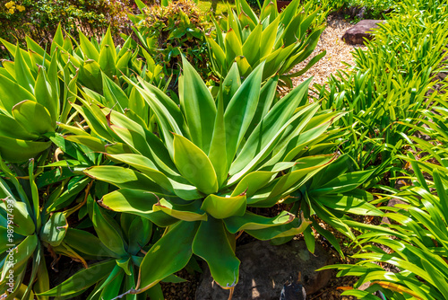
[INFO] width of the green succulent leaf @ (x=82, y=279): 0.07 m
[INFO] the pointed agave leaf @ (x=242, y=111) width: 0.11 m
